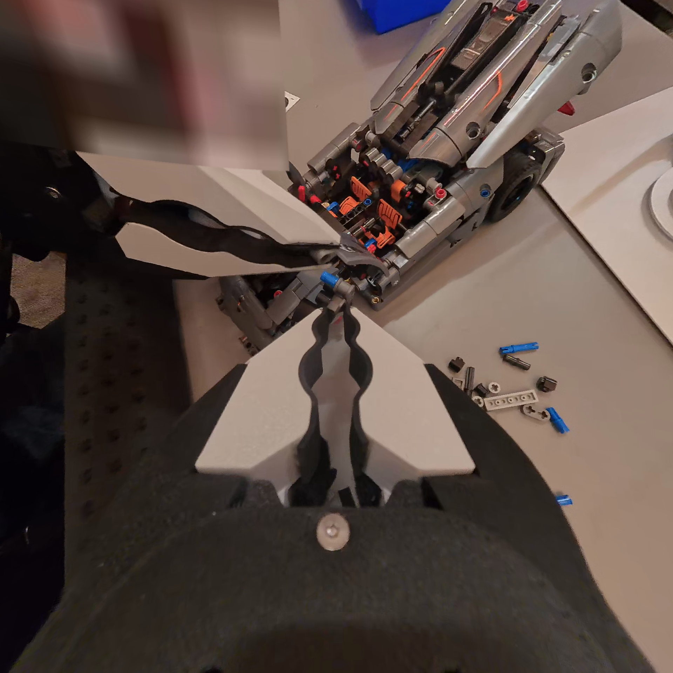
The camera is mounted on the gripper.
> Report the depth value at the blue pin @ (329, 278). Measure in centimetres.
13
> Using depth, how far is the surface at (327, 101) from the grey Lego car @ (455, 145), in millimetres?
208
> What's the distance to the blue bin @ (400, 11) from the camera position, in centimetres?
31
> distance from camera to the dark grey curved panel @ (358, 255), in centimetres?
15
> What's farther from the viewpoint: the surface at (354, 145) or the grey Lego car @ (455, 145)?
surface at (354, 145)
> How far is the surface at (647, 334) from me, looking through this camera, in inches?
7
